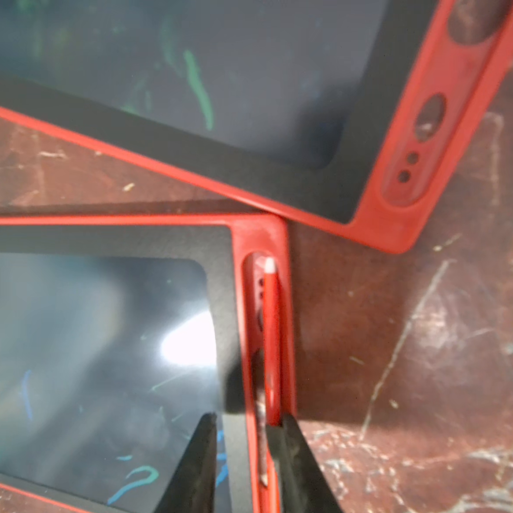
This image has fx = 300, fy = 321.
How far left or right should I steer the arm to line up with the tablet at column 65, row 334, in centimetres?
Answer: 7.0 centimetres to the left.
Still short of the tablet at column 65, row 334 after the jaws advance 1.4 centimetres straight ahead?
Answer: Yes.
